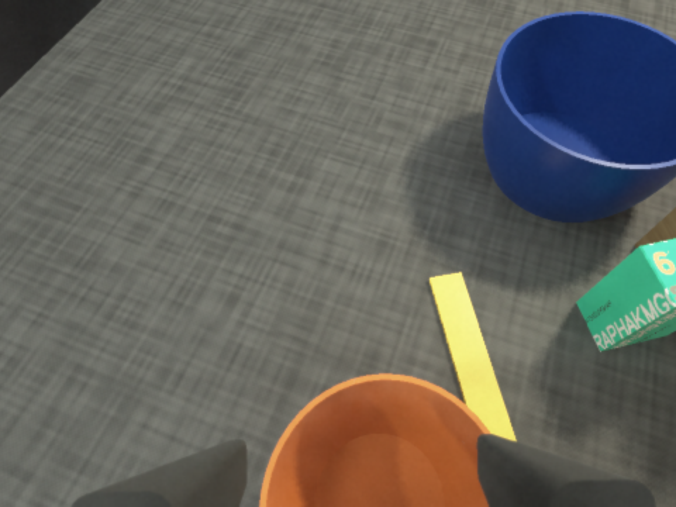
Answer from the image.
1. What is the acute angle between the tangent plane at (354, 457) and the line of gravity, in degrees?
about 90 degrees
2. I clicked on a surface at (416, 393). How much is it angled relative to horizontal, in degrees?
about 87 degrees
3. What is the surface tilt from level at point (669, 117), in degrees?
about 83 degrees
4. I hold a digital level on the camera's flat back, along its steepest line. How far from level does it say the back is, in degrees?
about 28 degrees
